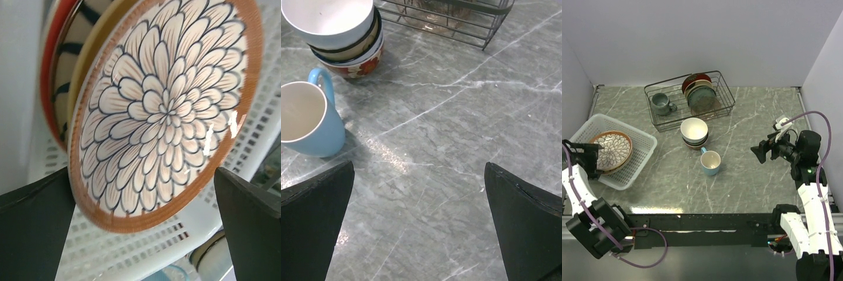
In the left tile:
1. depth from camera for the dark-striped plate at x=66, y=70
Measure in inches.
The z-distance from the camera to the dark-striped plate at x=66, y=70 is 6 inches.
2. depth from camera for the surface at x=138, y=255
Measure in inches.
The z-distance from the camera to the surface at x=138, y=255 is 10 inches.
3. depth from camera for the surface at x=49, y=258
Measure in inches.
The z-distance from the camera to the surface at x=49, y=258 is 4 inches.
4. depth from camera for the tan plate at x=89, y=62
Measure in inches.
The z-distance from the camera to the tan plate at x=89, y=62 is 5 inches.
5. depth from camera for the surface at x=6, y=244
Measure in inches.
The z-distance from the camera to the surface at x=6, y=244 is 3 inches.
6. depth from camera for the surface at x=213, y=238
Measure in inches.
The z-distance from the camera to the surface at x=213, y=238 is 17 inches.
